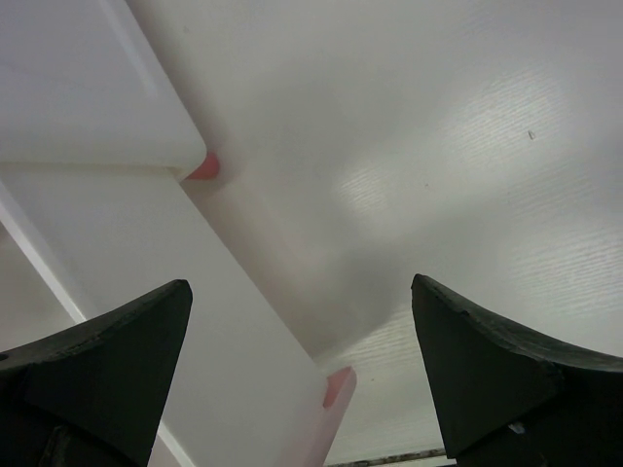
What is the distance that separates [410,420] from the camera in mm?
381

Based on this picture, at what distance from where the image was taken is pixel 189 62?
0.422m

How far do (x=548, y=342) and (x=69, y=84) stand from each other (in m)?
0.283

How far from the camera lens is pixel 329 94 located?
0.369 metres

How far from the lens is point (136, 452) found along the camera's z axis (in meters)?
0.104

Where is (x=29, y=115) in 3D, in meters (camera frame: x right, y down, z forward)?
(-0.151, -0.065, 0.203)

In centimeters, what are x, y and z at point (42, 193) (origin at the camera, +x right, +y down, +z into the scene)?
(-14.8, -2.4, 20.7)

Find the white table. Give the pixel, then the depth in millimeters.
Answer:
[468,146], 330 millimeters

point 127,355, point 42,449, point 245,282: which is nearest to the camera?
point 42,449

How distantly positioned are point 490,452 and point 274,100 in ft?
1.203

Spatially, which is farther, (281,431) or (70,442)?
(281,431)

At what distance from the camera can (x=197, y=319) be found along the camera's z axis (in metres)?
0.238

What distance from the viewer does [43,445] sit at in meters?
0.070

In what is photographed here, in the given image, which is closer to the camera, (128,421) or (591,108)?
(128,421)

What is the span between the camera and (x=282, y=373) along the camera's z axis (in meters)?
0.270

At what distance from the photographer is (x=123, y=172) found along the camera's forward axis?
0.276 m

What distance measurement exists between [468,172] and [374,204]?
88 mm
